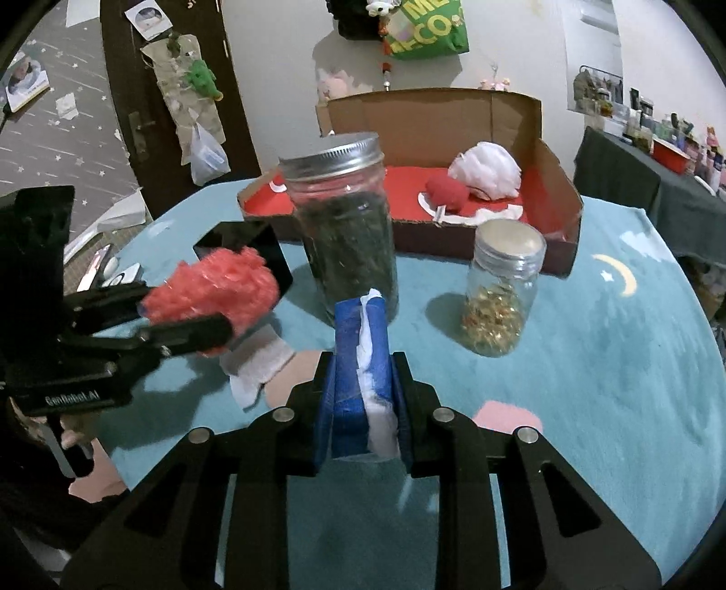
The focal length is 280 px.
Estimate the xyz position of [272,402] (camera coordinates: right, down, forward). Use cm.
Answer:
(-5.3, 6.9, 15.5)

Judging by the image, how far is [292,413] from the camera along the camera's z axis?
7.6 centimetres

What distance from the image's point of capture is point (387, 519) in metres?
0.102

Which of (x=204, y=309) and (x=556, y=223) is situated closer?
(x=204, y=309)

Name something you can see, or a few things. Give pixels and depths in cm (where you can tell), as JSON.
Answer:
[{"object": "open cardboard box", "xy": [558, 190], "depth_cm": 21.7}, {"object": "white tissue", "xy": [258, 363], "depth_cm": 17.3}, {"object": "red pouf", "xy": [447, 193], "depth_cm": 29.3}, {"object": "blue tissue pack", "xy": [360, 358], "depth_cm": 10.9}, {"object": "white mesh ball", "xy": [485, 170]}, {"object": "tall dark-filled jar", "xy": [345, 227], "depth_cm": 14.4}]

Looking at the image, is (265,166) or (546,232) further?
(265,166)

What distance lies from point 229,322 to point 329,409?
0.243 ft

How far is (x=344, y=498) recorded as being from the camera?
114 mm

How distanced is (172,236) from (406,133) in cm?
44.5

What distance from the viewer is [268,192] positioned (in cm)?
34.2

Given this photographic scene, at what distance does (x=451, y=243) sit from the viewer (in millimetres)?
226

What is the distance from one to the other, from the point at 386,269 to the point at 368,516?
14.2cm

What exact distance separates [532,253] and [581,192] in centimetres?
122.3

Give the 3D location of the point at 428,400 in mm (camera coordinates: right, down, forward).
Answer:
(22, 36, 85)

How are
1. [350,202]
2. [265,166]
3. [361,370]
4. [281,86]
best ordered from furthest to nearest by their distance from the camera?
1. [265,166]
2. [281,86]
3. [350,202]
4. [361,370]

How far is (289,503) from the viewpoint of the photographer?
112 mm

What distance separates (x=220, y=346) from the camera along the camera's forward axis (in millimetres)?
132

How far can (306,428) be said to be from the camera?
7.4 cm
